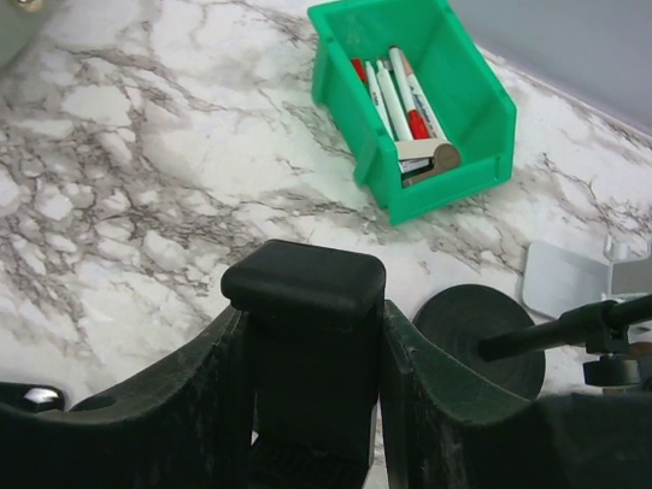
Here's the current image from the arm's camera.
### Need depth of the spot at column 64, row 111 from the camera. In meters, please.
about 0.397 meters

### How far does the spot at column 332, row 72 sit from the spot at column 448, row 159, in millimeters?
about 122 millimeters

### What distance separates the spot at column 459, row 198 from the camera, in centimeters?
about 39.3 centimeters

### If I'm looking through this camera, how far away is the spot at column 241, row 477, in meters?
about 0.108 meters

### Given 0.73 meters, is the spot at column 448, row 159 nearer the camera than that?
yes

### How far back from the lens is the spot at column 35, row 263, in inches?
about 13.8 inches

